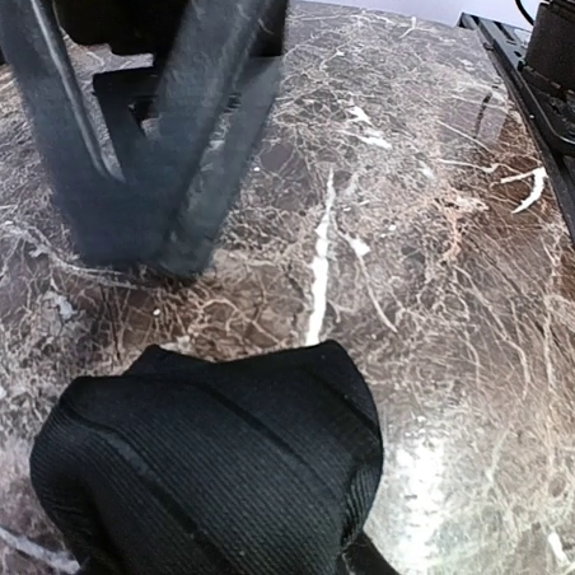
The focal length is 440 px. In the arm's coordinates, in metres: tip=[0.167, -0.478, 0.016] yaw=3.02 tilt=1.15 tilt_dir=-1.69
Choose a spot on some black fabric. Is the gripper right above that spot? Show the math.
Black fabric: pixel (185, 466)
Going straight down, the gripper lands at: (233, 502)
Offset right in the picture ≈ -0.008 m
Offset up in the picture ≈ -0.003 m
Picture right, in the arm's axes = (cos(yaw), sin(yaw)) = (cos(3.02), sin(3.02)) = (-0.993, 0.121)
Picture up, in the arm's axes = (-sin(yaw), cos(yaw)) = (-0.121, -0.993)
Move = offset right · picture right + offset up · picture up = -0.008 · (-0.993, 0.121) + (-0.003) · (-0.121, -0.993) = (0.008, 0.002) m
New position = tip + move = (0.167, -0.478) + (0.008, 0.002) = (0.175, -0.476) m
Distance to move = √(0.008² + 0.002²) = 0.008 m
Lined up (within 0.02 m)? 0.008 < 0.02, so yes
